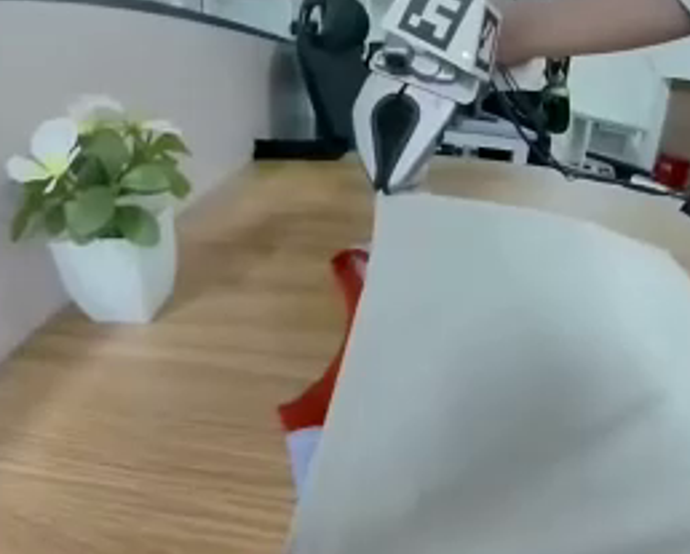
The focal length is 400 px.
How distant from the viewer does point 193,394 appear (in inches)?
7.88

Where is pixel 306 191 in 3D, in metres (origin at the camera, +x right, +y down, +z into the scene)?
(-0.052, -0.120, 0.573)

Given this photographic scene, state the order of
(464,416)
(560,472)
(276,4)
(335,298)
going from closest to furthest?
(560,472)
(464,416)
(335,298)
(276,4)

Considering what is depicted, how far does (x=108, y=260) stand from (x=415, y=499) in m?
0.22

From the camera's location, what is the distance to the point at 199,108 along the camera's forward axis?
53.3cm

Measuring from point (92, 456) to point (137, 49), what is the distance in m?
0.40

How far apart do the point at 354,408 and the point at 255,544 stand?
0.249ft

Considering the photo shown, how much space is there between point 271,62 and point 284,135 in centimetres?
18.1

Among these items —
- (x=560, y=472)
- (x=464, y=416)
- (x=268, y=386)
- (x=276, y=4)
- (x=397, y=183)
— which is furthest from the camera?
(x=276, y=4)

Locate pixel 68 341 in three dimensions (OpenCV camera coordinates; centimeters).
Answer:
(-19.0, 3.8, 23.7)

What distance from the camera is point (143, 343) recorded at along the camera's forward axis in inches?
9.41

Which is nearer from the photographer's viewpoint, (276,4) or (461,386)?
(461,386)

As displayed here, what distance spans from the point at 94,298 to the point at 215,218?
237 mm

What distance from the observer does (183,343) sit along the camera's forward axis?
242 millimetres

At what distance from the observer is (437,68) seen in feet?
1.18

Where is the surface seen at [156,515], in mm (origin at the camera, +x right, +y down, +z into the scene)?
(-75, 95, 133)

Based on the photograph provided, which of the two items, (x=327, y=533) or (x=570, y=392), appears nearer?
(x=327, y=533)

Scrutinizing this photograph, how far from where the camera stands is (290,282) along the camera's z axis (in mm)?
321

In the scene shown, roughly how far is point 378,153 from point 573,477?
0.32 meters

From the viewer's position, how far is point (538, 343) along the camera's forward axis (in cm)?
23.1

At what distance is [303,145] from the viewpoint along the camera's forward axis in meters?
0.81

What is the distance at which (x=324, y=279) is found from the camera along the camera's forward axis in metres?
0.33

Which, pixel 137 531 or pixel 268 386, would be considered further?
pixel 268 386
